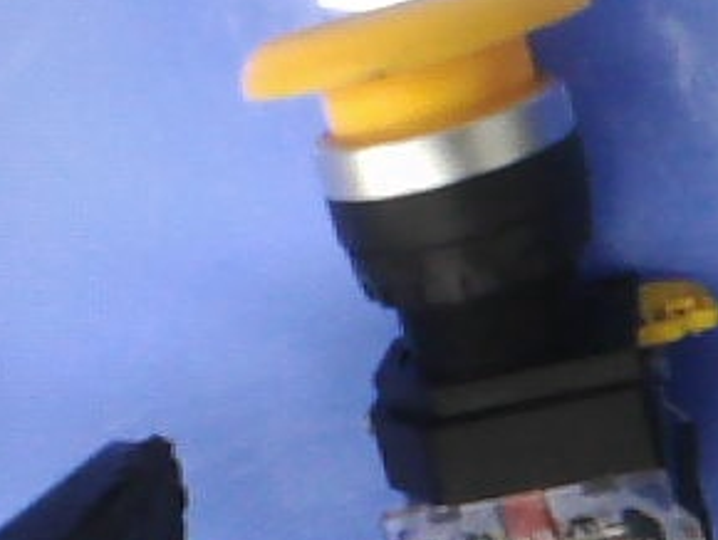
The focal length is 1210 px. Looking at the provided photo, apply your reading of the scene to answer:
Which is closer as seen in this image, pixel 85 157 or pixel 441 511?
pixel 441 511

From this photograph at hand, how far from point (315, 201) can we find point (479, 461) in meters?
0.046

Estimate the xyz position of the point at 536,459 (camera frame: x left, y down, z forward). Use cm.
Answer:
(-2.0, 2.1, 13.5)

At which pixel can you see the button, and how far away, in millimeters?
(481, 348), 134 millimeters

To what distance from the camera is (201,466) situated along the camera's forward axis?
179 millimetres

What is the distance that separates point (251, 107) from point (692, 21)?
0.059 m

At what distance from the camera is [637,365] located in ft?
0.428

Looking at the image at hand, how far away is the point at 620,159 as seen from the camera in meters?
0.153

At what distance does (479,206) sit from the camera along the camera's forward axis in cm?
12.7

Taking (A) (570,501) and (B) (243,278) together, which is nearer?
(A) (570,501)

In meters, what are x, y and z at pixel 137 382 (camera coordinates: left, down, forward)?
(0.031, 0.016, 0.178)

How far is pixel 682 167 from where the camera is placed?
5.99 inches

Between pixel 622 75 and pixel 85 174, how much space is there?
0.245 feet

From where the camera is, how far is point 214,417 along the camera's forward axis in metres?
0.176

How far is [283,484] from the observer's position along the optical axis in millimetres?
176

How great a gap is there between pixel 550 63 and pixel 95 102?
0.204 ft

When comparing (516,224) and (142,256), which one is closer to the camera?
(516,224)

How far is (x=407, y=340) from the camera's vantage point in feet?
0.461
